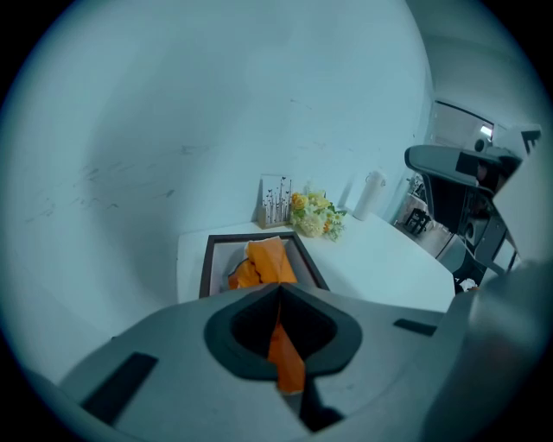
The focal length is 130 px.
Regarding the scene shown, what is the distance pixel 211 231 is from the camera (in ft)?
0.988

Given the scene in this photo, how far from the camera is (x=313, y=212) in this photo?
333 mm

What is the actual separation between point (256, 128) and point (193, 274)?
31.2cm

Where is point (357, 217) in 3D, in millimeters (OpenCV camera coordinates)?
(326, -11, 488)

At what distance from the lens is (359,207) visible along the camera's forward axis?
0.474 m

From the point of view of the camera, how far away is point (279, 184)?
326 mm

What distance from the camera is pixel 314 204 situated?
0.344 meters

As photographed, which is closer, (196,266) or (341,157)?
(196,266)

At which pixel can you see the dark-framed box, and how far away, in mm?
(206, 267), 132 mm

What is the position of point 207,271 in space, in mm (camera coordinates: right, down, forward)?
(-77, 56, 129)

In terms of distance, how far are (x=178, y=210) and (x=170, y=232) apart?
0.207ft

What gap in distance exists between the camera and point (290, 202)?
14.38 inches

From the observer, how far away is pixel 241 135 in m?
0.228

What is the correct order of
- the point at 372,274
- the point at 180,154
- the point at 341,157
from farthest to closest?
the point at 341,157
the point at 372,274
the point at 180,154

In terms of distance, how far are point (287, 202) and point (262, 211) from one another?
75 millimetres

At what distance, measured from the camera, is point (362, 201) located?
18.02 inches

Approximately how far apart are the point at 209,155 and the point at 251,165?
0.302ft

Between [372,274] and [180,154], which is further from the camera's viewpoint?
[372,274]

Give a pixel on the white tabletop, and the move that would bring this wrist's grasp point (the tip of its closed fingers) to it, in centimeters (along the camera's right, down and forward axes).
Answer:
(380, 260), offset (29.8, 6.5, 21.2)
